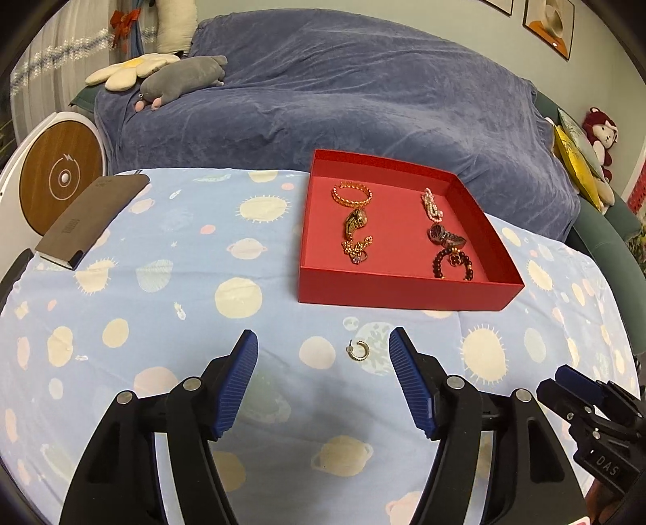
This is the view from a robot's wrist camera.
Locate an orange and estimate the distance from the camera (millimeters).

I can't see the orange here.

The red tray @ (404, 291) is how far from the camera? [millimeters]

211 mm

Would you say pixel (334, 323) sits under 400 mm away from the camera? Reply YES or NO.

YES

depth of the blue cover @ (363, 101)
[millimeters]

784 mm

how far apart pixel (462, 272) and pixel (285, 121)
[millimeters]

685 mm

